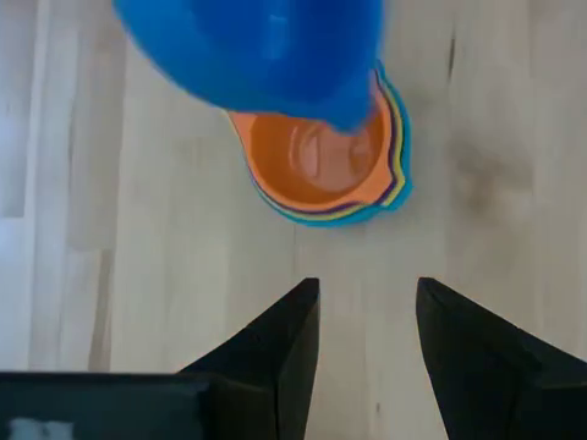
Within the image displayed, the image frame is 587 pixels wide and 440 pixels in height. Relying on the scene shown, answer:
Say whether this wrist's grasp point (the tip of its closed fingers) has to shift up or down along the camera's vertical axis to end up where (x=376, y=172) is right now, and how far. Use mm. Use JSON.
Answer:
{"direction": "up", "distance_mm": 42}

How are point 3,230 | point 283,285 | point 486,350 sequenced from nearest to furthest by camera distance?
point 486,350 → point 283,285 → point 3,230

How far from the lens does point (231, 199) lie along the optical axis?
0.28m

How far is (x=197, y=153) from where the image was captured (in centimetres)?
28.7

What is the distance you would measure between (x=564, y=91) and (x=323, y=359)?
0.691ft

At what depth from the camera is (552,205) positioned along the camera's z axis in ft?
0.68

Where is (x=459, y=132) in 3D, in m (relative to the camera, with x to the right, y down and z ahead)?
(0.098, -0.052, 0.226)

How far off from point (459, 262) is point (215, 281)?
0.519 feet

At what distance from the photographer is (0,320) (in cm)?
33.8

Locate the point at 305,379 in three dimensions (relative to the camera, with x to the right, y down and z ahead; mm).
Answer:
(3, 33, 81)

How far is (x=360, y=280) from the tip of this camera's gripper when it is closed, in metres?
0.13

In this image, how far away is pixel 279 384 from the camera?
60 millimetres

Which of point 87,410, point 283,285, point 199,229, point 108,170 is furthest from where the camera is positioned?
point 108,170

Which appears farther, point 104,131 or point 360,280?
point 104,131

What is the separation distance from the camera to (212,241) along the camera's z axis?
27.8 cm

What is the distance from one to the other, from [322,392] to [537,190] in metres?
0.17

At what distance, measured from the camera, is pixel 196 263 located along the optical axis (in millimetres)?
281

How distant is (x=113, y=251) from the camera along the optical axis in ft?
1.00

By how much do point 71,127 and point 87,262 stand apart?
0.11 metres

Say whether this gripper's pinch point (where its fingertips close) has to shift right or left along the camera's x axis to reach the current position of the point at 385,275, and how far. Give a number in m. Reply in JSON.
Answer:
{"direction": "right", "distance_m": 0.036}

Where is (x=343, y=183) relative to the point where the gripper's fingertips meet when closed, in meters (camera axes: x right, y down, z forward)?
(0.004, -0.038, 0.087)

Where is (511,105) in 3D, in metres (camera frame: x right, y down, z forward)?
(0.126, -0.066, 0.217)

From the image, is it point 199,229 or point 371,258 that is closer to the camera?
point 371,258

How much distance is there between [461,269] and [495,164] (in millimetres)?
64

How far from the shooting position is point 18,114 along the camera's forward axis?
350 mm

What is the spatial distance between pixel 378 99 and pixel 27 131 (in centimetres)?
30.6

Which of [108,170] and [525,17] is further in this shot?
[108,170]
